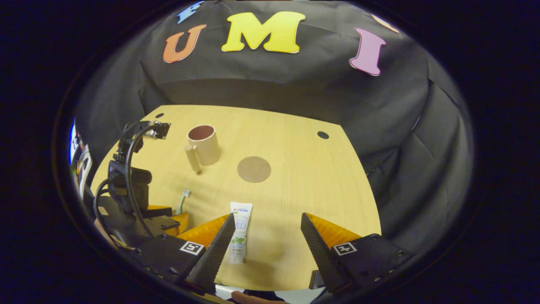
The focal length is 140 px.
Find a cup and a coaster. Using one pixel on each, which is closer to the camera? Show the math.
Cup: pixel (203, 144), depth ~ 30.4 cm
Coaster: pixel (253, 169), depth ~ 37.8 cm
Comparison: 30.4 < 37.8
Closer: cup
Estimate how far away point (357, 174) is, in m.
0.401
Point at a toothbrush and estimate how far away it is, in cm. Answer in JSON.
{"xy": [184, 199], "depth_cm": 28.7}
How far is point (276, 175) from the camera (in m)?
0.371
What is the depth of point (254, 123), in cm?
54.6
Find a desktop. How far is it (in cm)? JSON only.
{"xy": [320, 190], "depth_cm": 34.8}
